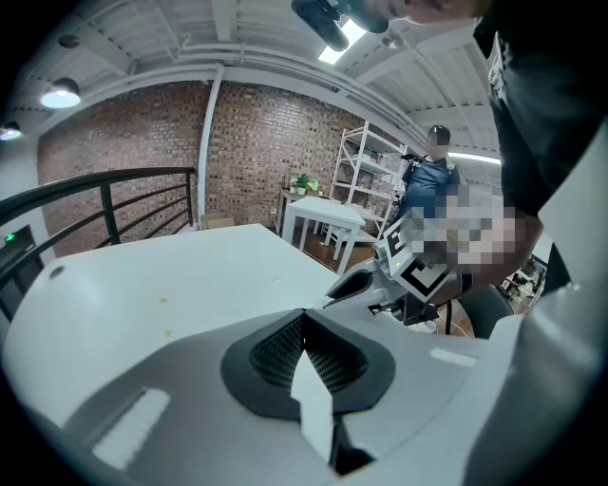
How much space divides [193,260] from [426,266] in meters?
0.419

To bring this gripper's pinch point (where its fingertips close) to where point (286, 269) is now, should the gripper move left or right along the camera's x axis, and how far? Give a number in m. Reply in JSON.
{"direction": "left", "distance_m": 0.056}

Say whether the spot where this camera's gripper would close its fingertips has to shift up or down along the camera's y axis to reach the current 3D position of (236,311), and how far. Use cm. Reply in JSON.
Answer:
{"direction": "down", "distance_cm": 5.8}

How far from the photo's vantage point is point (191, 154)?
155.0 cm

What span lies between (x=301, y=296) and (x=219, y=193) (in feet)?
7.556

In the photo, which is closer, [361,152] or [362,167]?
[361,152]

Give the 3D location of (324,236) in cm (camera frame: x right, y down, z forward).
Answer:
(34.1, -10.5, 271.3)

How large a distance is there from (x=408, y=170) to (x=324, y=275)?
130.2 centimetres

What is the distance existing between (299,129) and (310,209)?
5.772ft

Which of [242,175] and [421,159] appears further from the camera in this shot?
[242,175]

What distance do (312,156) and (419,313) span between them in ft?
8.299

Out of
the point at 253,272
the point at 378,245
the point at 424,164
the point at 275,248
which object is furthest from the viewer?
the point at 424,164

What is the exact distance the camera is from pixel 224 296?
0.223 m

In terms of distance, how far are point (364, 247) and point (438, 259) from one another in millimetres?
2685

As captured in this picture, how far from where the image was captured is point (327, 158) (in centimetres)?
226.2

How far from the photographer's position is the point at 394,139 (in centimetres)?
247.5

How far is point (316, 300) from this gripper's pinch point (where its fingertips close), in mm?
163

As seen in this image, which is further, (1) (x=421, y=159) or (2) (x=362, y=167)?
(2) (x=362, y=167)

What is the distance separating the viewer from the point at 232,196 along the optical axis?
2037mm

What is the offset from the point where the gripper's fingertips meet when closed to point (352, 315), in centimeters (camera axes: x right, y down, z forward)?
(5.7, 5.0, 7.4)

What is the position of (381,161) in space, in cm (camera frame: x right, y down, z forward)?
(126.0, -136.0, 207.4)

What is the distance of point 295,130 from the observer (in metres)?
1.904

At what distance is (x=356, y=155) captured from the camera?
2005 mm

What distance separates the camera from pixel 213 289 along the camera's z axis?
22.9cm

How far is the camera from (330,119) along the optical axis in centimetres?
195.8

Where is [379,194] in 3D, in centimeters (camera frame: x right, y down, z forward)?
(124.6, -82.6, 223.3)

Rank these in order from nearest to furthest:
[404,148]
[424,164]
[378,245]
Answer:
[378,245]
[424,164]
[404,148]
